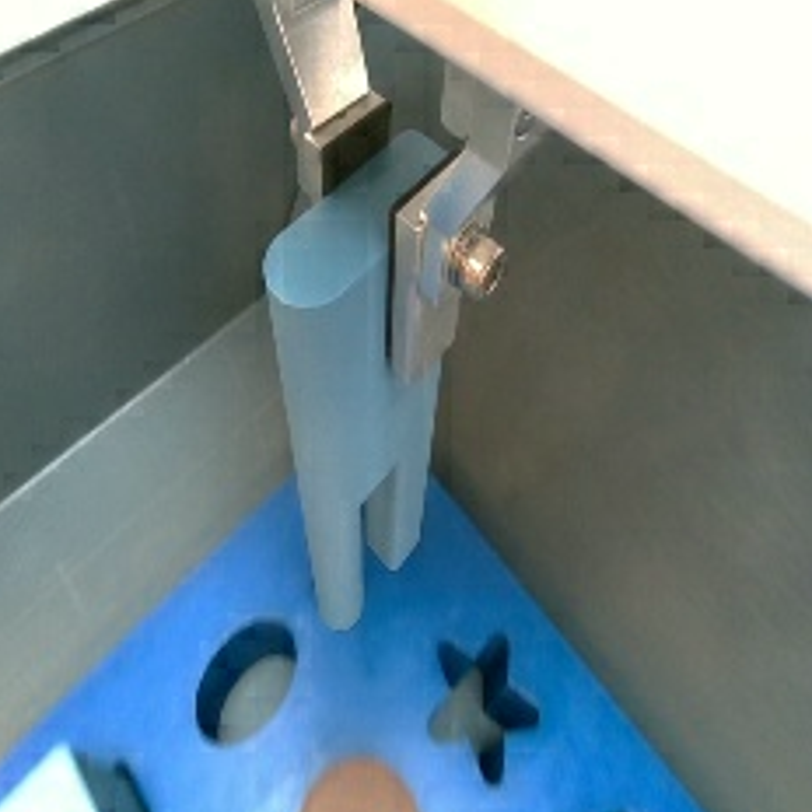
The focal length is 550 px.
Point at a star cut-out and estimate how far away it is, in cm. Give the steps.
Pixel: (481, 708)
Opposite edges: (439, 708), (537, 708)
Span in the image = 537 - 439 = 98 px
Actual span: about 4.1 cm
Distance from the camera = focal length * actual span / span in the image = 550 * 4.1 / 98 = 23.0 cm
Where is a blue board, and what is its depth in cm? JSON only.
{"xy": [372, 687], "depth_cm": 22.7}
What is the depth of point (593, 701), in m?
0.227
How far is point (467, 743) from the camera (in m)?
0.220
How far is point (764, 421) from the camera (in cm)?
22.4
